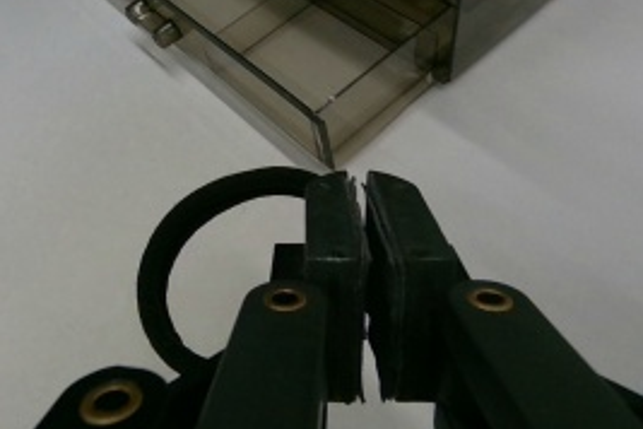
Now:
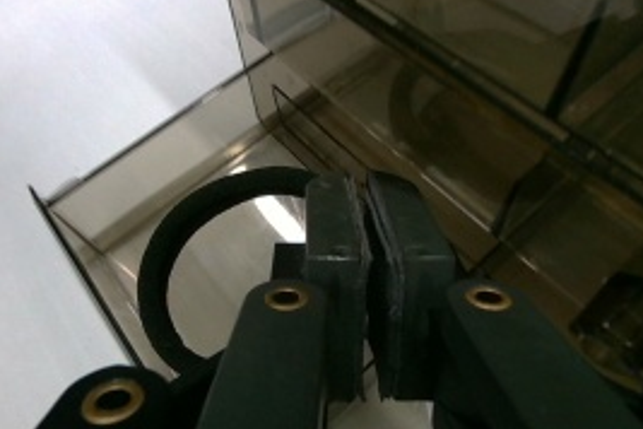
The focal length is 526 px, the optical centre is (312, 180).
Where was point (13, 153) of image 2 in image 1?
out of view
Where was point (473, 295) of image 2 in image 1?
on the gripper
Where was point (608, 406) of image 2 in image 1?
on the gripper
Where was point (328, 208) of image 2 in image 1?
on the gripper
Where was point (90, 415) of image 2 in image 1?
on the gripper
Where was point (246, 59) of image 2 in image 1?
out of view
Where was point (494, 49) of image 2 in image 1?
out of view
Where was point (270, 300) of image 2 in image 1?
on the gripper
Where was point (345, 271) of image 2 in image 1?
on the gripper
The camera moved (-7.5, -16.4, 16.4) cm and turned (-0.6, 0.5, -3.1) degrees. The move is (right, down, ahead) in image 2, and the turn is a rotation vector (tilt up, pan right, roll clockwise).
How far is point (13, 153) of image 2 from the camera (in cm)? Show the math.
Match in image 1: out of view, so can't triangulate
Depth by eye ≈ 17.1 cm
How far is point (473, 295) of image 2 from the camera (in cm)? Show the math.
Match in image 1: it moves with the camera, so can't triangulate
Depth by eye ≈ 6.9 cm
